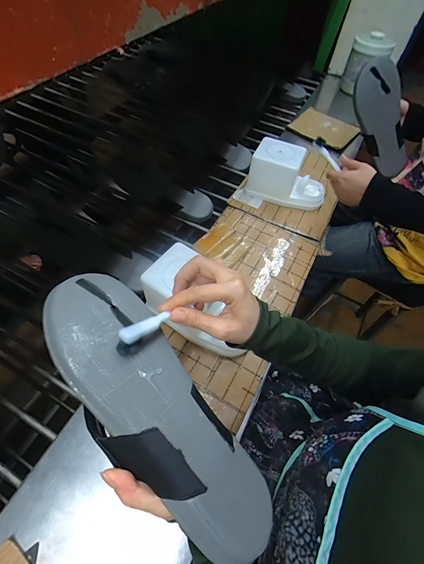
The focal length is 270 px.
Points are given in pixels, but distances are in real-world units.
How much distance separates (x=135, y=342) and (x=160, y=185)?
0.546 m

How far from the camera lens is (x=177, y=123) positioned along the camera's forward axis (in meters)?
0.885

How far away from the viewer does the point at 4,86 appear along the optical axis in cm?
17.5

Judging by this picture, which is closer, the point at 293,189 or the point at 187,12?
the point at 187,12

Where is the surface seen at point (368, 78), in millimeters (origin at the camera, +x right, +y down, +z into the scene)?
(400, -521, 687)

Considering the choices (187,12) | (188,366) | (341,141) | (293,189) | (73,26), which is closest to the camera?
(73,26)

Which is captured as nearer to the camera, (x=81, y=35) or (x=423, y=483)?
(x=423, y=483)

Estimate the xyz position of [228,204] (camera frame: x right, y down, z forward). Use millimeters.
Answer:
(41, -193, 670)

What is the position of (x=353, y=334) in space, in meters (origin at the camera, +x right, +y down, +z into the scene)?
(0.762, 0.285, 1.449)

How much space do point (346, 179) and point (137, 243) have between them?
788mm

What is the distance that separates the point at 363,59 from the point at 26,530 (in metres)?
1.540

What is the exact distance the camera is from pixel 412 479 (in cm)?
18.0

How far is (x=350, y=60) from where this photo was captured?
3.562 ft

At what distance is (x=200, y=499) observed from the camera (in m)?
0.198

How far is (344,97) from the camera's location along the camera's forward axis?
113.2cm

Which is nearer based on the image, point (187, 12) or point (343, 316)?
point (187, 12)

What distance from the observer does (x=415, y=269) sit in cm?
69.4

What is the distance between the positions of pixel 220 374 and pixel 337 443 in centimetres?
22.2

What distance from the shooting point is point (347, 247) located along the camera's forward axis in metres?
0.778

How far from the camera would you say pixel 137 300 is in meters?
0.290

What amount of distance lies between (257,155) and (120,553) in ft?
2.402

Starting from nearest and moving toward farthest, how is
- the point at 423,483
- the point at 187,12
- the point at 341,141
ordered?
the point at 423,483 → the point at 187,12 → the point at 341,141

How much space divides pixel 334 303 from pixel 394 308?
1.683 feet
